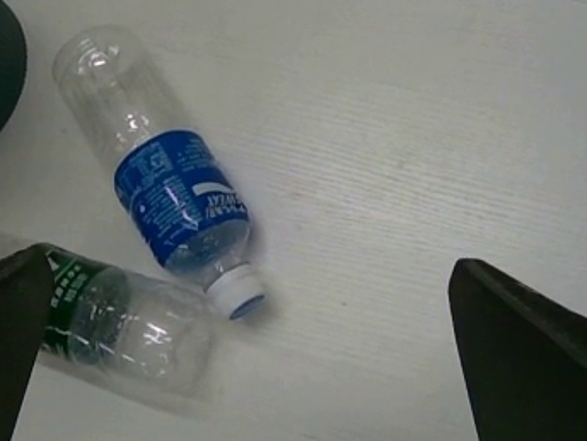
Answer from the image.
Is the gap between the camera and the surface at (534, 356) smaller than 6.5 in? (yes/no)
yes
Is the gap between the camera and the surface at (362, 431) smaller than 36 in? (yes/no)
yes
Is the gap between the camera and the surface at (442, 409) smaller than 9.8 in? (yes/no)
no
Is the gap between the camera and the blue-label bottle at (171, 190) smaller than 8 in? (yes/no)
no
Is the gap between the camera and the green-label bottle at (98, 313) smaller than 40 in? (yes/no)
yes
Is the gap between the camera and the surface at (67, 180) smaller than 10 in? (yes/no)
no
